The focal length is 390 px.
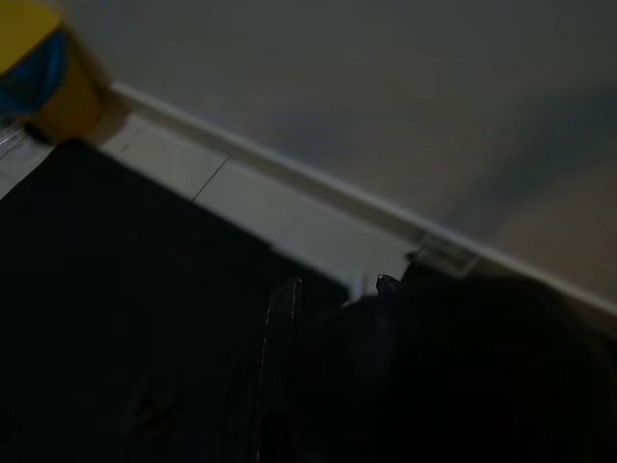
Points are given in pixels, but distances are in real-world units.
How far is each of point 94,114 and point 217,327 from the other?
0.690 m

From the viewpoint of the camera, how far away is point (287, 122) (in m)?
0.787

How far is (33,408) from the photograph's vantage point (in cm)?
73.4

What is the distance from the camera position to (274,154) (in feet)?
2.955

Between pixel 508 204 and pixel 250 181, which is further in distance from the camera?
pixel 250 181

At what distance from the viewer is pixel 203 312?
813 millimetres

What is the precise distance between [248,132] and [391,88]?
0.406m

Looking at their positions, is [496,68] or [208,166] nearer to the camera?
[496,68]

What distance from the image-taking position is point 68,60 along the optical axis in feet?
3.006

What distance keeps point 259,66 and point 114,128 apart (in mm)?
577

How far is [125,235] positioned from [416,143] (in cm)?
67.2

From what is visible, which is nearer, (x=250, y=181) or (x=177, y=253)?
(x=177, y=253)

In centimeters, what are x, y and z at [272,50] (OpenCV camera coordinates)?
(-6.6, -29.7, 65.1)

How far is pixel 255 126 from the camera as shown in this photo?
859 millimetres

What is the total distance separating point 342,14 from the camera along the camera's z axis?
0.531 meters

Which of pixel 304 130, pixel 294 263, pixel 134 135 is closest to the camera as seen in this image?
pixel 304 130

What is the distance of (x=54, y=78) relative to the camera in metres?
0.891

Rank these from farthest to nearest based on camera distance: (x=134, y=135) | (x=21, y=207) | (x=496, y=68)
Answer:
(x=134, y=135), (x=21, y=207), (x=496, y=68)

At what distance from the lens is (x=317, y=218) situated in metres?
0.922

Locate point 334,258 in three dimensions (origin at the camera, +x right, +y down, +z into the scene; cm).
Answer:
(4.8, 6.1, 87.1)

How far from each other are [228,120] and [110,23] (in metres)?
0.307

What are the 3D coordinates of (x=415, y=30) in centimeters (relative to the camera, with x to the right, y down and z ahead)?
(13.1, -25.3, 49.7)

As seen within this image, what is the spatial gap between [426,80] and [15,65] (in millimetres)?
844
